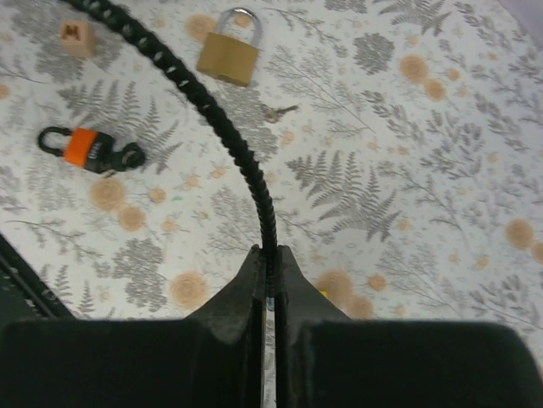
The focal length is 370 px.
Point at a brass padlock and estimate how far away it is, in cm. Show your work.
Position in the image: (227, 60)
Edges: (207, 36), (257, 51)
Size in the image = sqrt((257 - 207)**2 + (51 - 36)**2) = 52 px
Actual size ~ 6.4 cm
Depth = focal length * actual size / size in the image = 370 * 6.4 / 52 = 45.5 cm
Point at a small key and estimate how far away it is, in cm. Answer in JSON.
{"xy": [273, 114], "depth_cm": 47.1}
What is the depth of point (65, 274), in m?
0.415
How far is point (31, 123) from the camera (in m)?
0.432
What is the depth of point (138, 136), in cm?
44.6
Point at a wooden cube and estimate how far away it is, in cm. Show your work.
Position in the image: (77, 34)
Edges: (77, 21), (77, 57)
Size in the image = 57 - 21 = 36 px
Actual size ~ 4.0 cm
Depth = focal length * actual size / size in the image = 370 * 4.0 / 36 = 41.1 cm
